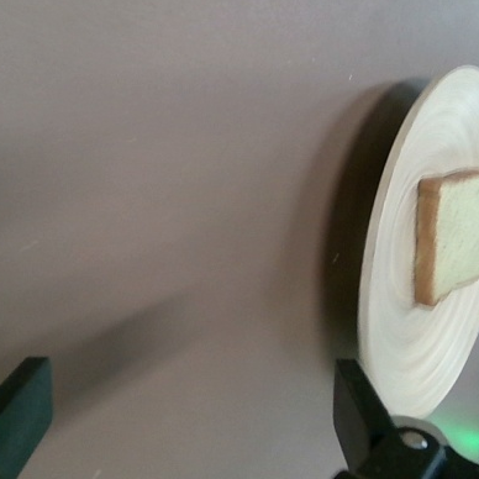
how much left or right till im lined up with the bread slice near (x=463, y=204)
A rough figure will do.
Estimate: 20 cm to the right.
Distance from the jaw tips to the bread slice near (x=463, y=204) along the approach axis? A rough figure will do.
21 cm ahead.
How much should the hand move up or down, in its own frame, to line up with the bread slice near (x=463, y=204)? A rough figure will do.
You'd move 3 cm up.
